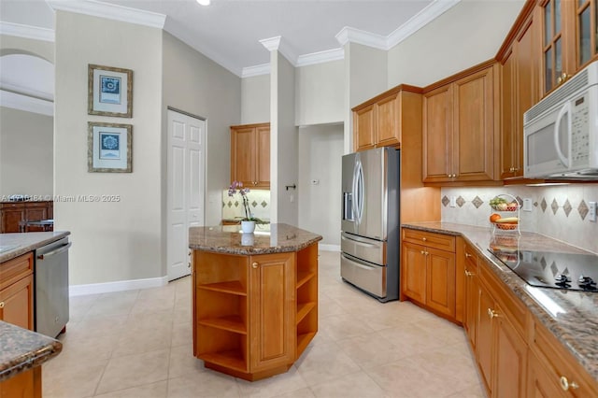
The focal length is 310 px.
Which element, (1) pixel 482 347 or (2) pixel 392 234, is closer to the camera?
(1) pixel 482 347

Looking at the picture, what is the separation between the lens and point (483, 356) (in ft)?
5.87

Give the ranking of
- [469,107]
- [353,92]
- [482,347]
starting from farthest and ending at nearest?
[353,92]
[469,107]
[482,347]

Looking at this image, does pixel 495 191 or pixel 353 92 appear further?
pixel 353 92

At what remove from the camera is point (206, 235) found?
2.33 metres

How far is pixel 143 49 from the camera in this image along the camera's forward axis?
3857 mm

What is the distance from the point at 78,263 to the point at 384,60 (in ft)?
15.8

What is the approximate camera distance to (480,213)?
123 inches

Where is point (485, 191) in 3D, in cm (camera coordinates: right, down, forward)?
(188, -7, 309)

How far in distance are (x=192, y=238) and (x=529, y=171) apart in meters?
2.13

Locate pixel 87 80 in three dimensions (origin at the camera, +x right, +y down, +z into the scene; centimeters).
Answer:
(-251, -140, 363)

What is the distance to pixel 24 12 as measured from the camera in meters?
3.63

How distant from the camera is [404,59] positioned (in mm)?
4164

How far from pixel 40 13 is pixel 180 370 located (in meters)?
4.36

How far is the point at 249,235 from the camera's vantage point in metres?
2.35

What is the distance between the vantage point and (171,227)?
421cm

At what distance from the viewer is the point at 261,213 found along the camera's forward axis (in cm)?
555

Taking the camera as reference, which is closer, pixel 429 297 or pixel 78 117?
pixel 429 297

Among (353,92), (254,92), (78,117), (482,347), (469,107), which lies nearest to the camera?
(482,347)

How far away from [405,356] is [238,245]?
4.91 ft

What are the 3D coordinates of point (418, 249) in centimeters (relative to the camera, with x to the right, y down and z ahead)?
(122, 52, 315)

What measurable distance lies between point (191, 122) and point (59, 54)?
1.64 metres

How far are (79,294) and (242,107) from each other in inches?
149
